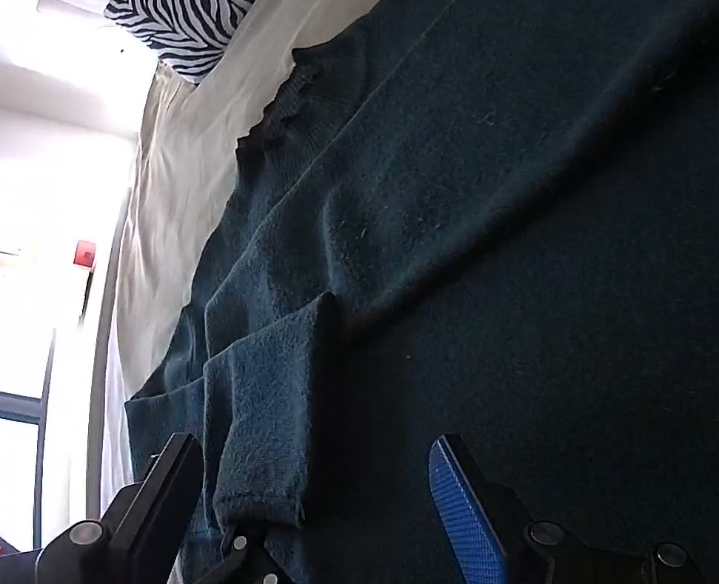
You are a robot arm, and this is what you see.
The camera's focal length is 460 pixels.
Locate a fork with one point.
I don't see any fork in this image.
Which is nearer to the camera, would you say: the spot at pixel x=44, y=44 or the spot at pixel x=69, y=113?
Looks like the spot at pixel x=44, y=44.
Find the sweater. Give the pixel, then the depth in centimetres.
x=587, y=293, 13.4 centimetres
